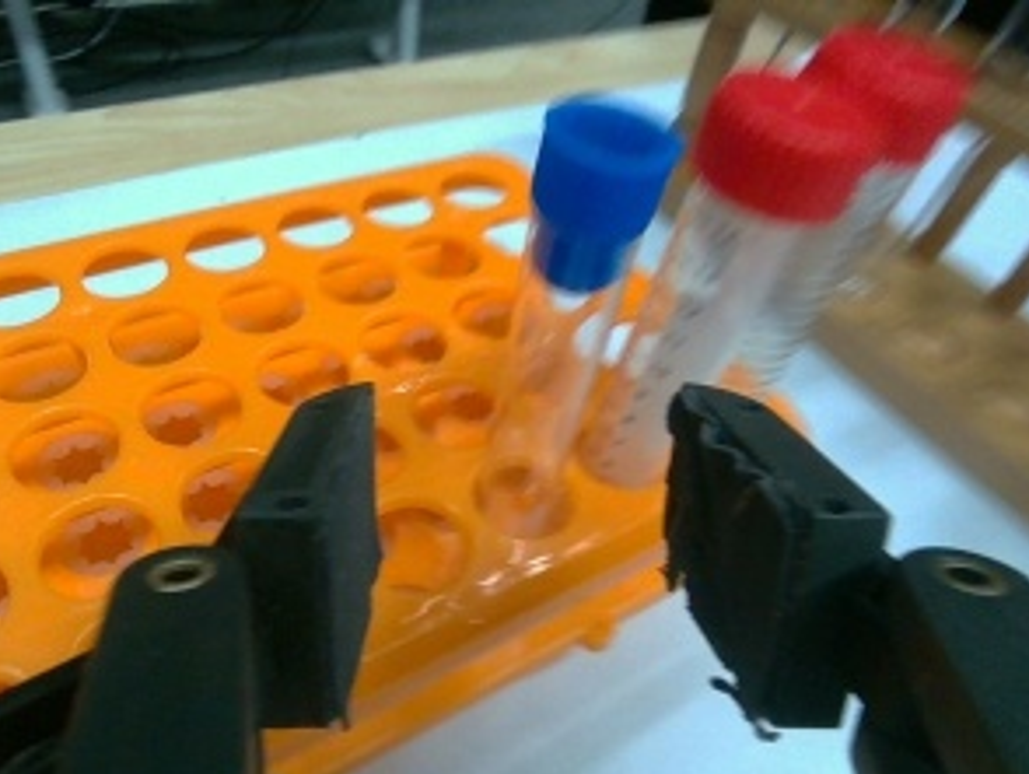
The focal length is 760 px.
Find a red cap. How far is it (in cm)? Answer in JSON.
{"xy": [785, 148], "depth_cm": 8.6}
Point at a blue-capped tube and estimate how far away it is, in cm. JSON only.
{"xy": [607, 152], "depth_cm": 8.5}
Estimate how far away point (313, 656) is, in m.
0.076
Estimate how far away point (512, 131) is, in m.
0.326
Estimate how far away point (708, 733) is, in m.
0.160
